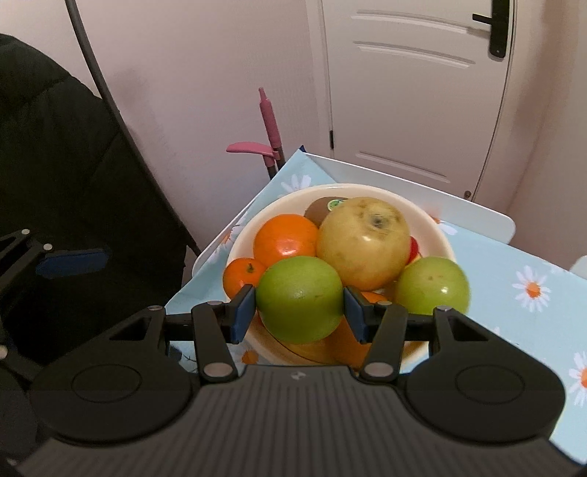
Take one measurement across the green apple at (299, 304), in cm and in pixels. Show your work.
Real span ~ 4.6 cm
Edges: (299, 255), (299, 344)
Span in pixels = 344 - 255 = 89 px
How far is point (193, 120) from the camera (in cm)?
68.9
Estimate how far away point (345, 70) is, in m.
1.041
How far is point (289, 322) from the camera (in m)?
0.125
